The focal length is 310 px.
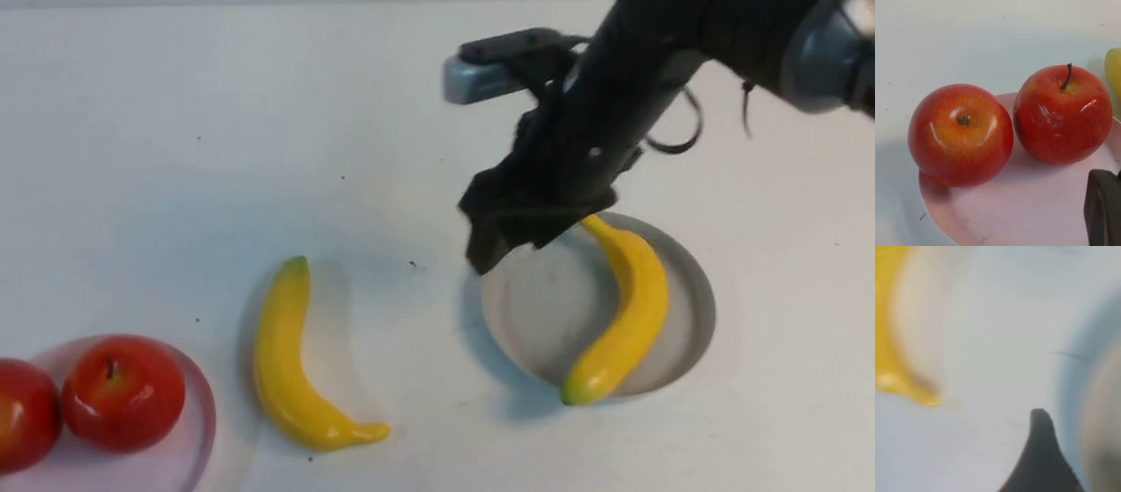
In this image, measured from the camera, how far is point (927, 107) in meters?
0.175

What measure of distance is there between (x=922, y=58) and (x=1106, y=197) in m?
0.261

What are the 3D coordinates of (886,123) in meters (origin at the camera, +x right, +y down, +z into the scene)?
(-0.093, 0.000, 0.256)

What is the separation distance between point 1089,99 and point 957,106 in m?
0.079

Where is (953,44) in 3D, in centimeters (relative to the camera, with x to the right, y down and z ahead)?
(-4.7, -8.2, 32.5)

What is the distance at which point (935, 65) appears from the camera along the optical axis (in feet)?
0.994

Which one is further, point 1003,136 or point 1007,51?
point 1007,51

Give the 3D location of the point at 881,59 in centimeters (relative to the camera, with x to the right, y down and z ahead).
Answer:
(-11.6, -6.4, 31.0)

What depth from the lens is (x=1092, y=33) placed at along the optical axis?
0.342 m

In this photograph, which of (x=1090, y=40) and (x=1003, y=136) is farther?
(x=1090, y=40)

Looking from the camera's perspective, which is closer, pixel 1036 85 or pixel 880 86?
pixel 1036 85

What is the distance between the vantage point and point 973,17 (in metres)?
0.361

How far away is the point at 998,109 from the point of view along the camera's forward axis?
184 millimetres

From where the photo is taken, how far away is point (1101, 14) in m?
0.368

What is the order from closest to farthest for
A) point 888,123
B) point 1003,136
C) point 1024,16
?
point 1003,136, point 888,123, point 1024,16

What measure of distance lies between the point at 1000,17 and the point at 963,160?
0.243 meters

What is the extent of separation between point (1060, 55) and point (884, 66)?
0.174 meters

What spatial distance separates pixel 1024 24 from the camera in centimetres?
35.1

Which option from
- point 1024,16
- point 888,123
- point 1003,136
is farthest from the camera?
point 1024,16

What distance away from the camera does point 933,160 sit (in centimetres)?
16.8

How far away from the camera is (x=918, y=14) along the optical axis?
365mm

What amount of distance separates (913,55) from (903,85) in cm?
4.5
